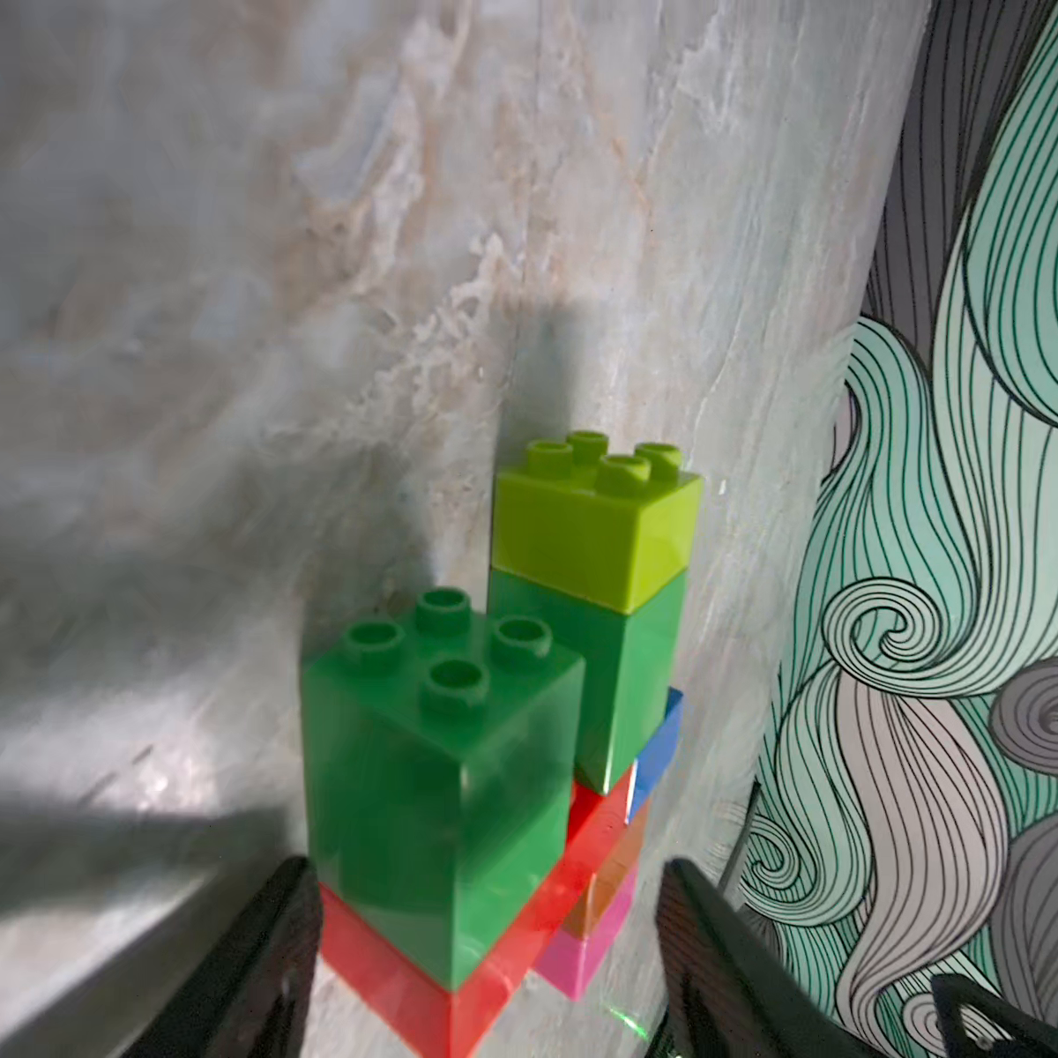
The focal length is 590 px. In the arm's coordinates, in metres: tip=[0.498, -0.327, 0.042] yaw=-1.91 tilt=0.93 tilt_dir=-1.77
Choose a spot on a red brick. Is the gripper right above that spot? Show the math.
Red brick: at (430, 994)
Spot straight below the gripper: (489, 875)
Error right in the image ~ -0.013 m
Error up in the image ~ -0.010 m
Image right, in the arm's axes = (cos(yaw), sin(yaw)) = (cos(-1.91), sin(-1.91)) = (-0.333, -0.943)
Image up, in the arm's axes = (-sin(yaw), cos(yaw)) = (0.943, -0.333)
Move = error right * image right + error up * image up = -0.013 * (-0.333, -0.943) + (-0.010) * (0.943, -0.333) = (-0.005, 0.016) m
New position = tip + move = (0.498, -0.327) + (-0.005, 0.016) = (0.493, -0.311) m
Length of the move = sqrt((-0.005)**2 + 0.016**2) = 0.017 m
Lined up (within 0.02 m)? 0.017 < 0.02, so yes
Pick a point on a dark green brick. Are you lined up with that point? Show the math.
Dark green brick: at (430, 778)
Spot straight below the gripper: (489, 875)
Error right in the image ~ -0.011 m
Error up in the image ~ 0.026 m
Image right, in the arm's axes = (cos(yaw), sin(yaw)) = (cos(-1.91), sin(-1.91)) = (-0.333, -0.943)
Image up, in the arm's axes = (-sin(yaw), cos(yaw)) = (0.943, -0.333)
Move = error right * image right + error up * image up = -0.011 * (-0.333, -0.943) + 0.026 * (0.943, -0.333) = (0.028, 0.002) m
New position = tip + move = (0.498, -0.327) + (0.028, 0.002) = (0.526, -0.325) m
Length of the move = sqrt(0.028**2 + 0.002**2) = 0.028 m
Lined up (within 0.02 m)? 0.028 >= 0.02, so no
